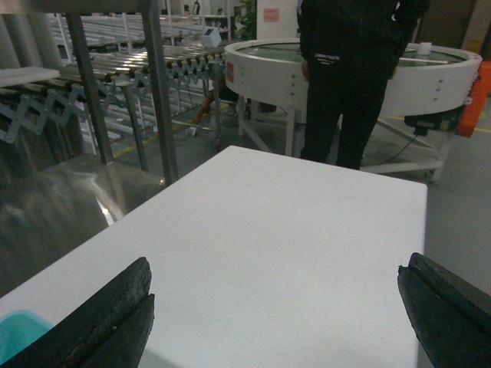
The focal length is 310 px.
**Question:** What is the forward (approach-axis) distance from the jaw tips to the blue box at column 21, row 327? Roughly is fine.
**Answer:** 10 cm.

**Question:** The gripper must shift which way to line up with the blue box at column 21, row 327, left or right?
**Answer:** Left.

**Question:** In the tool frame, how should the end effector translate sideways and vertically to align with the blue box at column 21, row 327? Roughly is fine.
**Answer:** Left by 21 cm / down by 16 cm.

